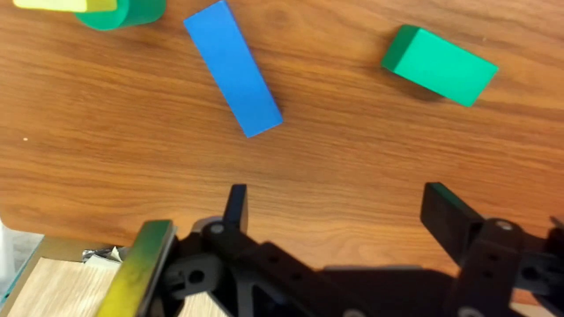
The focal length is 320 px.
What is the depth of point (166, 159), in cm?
26.0
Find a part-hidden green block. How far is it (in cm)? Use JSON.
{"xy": [424, 58], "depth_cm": 18.8}
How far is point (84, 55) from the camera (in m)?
0.221
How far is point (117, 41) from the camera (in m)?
0.217
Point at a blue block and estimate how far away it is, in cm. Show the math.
Position in the image: (212, 27)
Edges: (215, 79), (254, 60)
Apparent span = sqrt((254 - 215)^2 + (79 - 60)^2) = 43 px
True span ≈ 2.9 cm
Depth = focal length * true span / apparent span = 320 * 2.9 / 43 = 21.6 cm
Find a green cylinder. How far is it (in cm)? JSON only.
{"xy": [132, 16], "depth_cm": 16.8}
